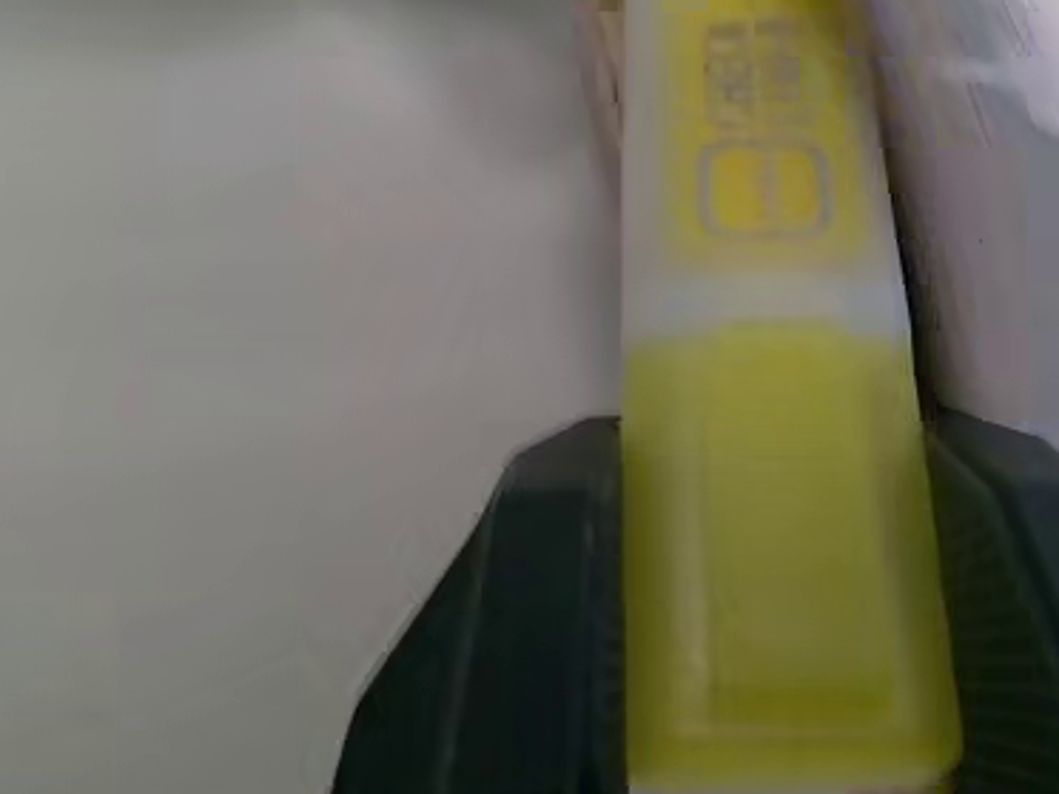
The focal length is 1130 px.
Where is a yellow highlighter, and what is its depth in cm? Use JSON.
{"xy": [787, 630], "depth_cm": 8.0}
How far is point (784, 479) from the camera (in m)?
0.086
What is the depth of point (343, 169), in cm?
14.4
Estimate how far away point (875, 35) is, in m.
0.103
